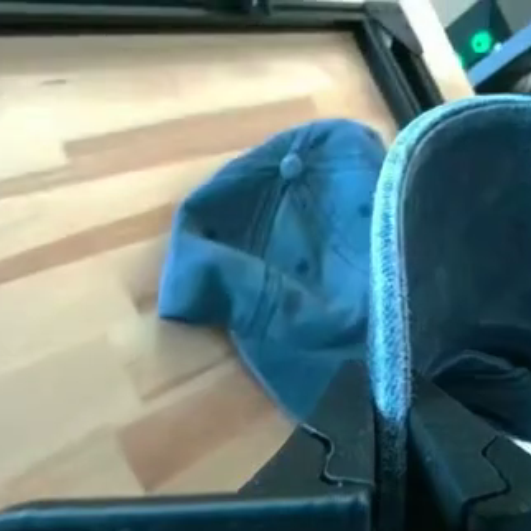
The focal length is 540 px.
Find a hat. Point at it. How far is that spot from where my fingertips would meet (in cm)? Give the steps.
Where the fingertips would meet: at (396, 394), depth ≈ 11.0 cm
Hat: at (307, 299), depth ≈ 33.9 cm
Forward = object depth − fingertip depth = 33.9 − 11.0 = 22.9 cm
Right of the fingertips ≈ -3.5 cm
Down from the fingertips ≈ -2.0 cm
Straight-line distance = √(forward² + right² + down²) = √(22.9² + (-3.5)² + (-2.0)²) = 23.3 cm
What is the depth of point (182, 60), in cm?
39.5
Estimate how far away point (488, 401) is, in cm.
17.3
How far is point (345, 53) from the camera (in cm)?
52.9
